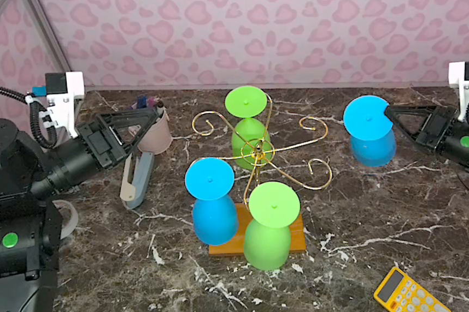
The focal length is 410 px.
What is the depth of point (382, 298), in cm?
82.9
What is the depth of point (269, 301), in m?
0.84
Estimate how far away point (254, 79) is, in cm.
124.7
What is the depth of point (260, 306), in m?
0.84
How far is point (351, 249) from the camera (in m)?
0.91
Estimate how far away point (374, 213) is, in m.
0.96
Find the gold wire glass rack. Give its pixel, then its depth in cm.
(261, 151), 68.7 cm
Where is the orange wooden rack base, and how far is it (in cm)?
(297, 234), 91.8 cm
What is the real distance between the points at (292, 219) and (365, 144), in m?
0.21
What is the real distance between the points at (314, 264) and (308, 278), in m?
0.03
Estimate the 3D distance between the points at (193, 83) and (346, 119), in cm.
69.0
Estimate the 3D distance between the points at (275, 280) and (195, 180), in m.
0.37
